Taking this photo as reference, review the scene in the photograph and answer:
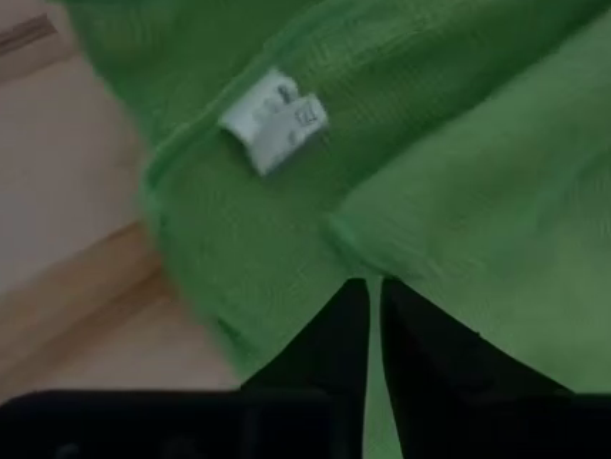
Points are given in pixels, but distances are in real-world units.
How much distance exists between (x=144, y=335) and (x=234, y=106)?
0.221 feet

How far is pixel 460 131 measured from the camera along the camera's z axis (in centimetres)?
13.4

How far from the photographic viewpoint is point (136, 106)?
12.2 cm

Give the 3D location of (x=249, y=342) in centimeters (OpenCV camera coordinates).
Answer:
(-1.6, 3.3, 13.6)

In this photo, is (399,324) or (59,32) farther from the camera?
(59,32)

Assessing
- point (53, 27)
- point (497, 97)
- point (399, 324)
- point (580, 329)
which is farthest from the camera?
point (580, 329)

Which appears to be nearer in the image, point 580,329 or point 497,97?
point 497,97

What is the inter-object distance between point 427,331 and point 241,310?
0.232ft

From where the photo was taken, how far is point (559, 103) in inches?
5.16

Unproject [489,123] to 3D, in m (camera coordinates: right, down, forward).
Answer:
(0.055, -0.032, 0.133)

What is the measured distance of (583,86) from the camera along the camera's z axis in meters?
0.13

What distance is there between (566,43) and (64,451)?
16.2 centimetres

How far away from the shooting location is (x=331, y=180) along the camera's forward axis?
0.14 metres

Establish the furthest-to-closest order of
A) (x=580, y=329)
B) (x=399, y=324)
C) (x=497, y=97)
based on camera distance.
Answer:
1. (x=580, y=329)
2. (x=497, y=97)
3. (x=399, y=324)

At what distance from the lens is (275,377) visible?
6.2 cm

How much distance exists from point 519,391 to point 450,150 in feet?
0.29

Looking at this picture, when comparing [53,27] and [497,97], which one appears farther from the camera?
[497,97]

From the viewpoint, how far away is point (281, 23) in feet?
0.42

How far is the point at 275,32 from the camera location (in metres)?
0.13

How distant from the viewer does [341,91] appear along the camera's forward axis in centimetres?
13.0

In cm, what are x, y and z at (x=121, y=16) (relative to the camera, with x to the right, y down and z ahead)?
(-4.6, -5.3, 11.7)

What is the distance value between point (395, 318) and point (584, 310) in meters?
0.12
